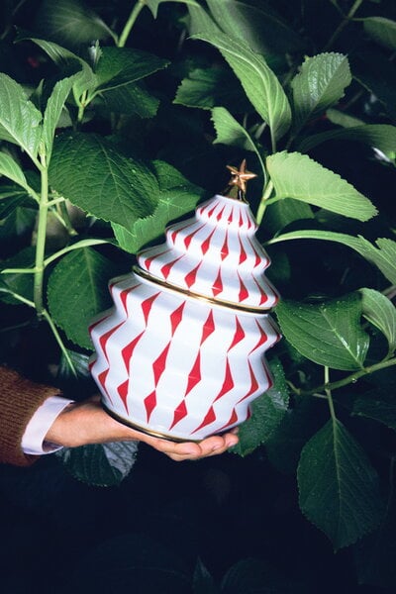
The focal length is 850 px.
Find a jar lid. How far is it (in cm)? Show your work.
Position in the image: (215, 256)
Edge pixels: (143, 250), (275, 290)
Size in pixels = √((275 - 143)² + (290 - 250)²) = 138 px
Real size ≈ 13.2 cm
Depth = focal length × real size / size in pixels = 850 × 13.2 / 138 = 81.3 cm
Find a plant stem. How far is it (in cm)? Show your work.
Position in the image: (41, 238)
Edge pixels: (39, 317), (43, 147)
Size in pixels = √((43 - 39)² + (317 - 147)²) = 170 px
Real size ≈ 19.2 cm
Depth = focal length × real size / size in pixels = 850 × 19.2 / 170 = 96.0 cm
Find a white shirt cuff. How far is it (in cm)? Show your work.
Position in the image: (43, 427)
Edge pixels: (30, 453), (57, 396)
Size in pixels = √((57 - 30)² + (453 - 396)²) = 63 px
Real size ≈ 7.7 cm
Depth = focal length × real size / size in pixels = 850 × 7.7 / 63 = 103.9 cm
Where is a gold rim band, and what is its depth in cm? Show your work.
Position in the image: (199, 295)
Edge pixels: (134, 271), (269, 313)
Size in pixels = √((269 - 134)² + (313 - 271)²) = 141 px
Real size ≈ 13.9 cm
Depth = focal length × real size / size in pixels = 850 × 13.9 / 141 = 83.8 cm
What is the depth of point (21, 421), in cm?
101.5
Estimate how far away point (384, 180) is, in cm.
121.5
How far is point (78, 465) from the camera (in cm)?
108.1
